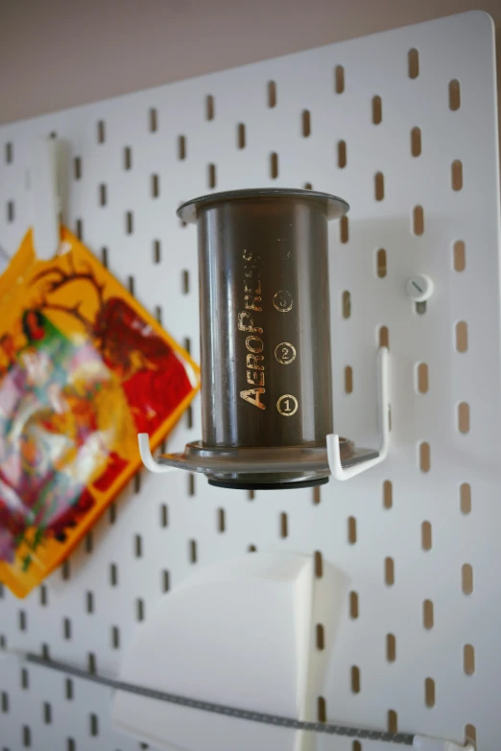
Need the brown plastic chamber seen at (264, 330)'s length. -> Roughly 5.2 in.
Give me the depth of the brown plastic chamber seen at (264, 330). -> It's 18.2 in away.
